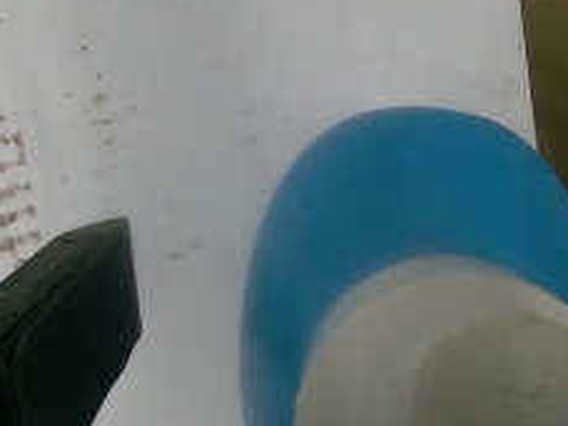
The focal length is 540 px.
camera depth of the surface at x=163, y=240: 24.6 cm
3D dist the surface at x=397, y=98 to the surface at x=16, y=364: 19.8 cm
the surface at x=203, y=342 camera depth: 24.9 cm
distance from the surface at x=28, y=300 to the surface at x=73, y=208: 18.6 cm
estimated 3D distance, the surface at x=227, y=250 to the surface at x=163, y=240: 3.0 cm
depth of the surface at x=16, y=364: 6.4 cm
